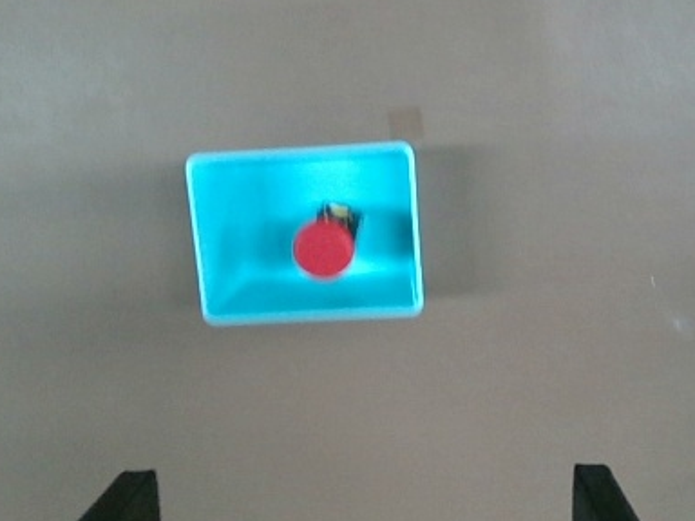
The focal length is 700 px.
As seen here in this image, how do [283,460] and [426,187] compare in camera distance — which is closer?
[426,187]

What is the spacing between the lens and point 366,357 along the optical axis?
1.765 feet

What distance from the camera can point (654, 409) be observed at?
51.8 centimetres

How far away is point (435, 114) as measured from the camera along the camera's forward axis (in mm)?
492

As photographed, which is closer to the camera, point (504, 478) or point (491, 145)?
point (491, 145)

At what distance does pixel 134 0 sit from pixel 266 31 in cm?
9.6

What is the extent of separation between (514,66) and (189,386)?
34.4 cm

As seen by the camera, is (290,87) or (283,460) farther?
(283,460)

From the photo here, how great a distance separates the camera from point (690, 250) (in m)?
0.49

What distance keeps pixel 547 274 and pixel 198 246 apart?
0.809 feet

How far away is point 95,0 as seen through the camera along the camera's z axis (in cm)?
50.5

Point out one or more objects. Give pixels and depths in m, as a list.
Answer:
- cyan bin [304, 306]: 0.476 m

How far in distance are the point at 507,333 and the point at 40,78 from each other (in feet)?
1.28

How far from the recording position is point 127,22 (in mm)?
505

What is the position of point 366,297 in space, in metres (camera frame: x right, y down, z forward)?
(0.014, 0.025, 0.480)

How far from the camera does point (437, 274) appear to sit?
1.695 ft

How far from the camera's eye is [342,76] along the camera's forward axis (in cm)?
49.4

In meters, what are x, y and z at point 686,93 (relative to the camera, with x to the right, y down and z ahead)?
(0.238, -0.117, 0.465)
